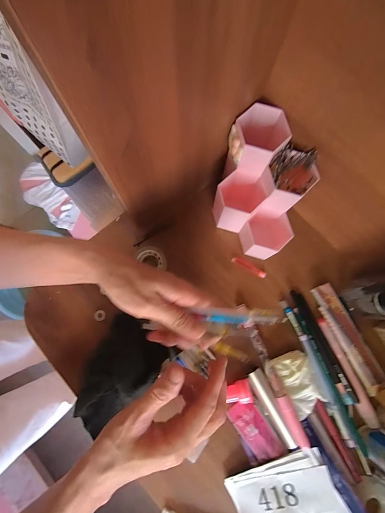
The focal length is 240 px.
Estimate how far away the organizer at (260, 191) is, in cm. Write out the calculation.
Opposite edges: (285, 114), (243, 251)
Physical span ≈ 19.1 cm
Span in the image = √((285 - 243)² + (251 - 114)²) = 143 px
Distance from the camera = focal length × physical span / span in the image = 240 × 19.1 / 143 = 32.1 cm
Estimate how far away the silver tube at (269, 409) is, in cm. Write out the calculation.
Opposite edges: (253, 371), (290, 449)
Physical span ≈ 10.6 cm
Span in the image = √((290 - 253)² + (449 - 371)²) = 86 px
Distance from the camera = focal length × physical span / span in the image = 240 × 10.6 / 86 = 29.6 cm
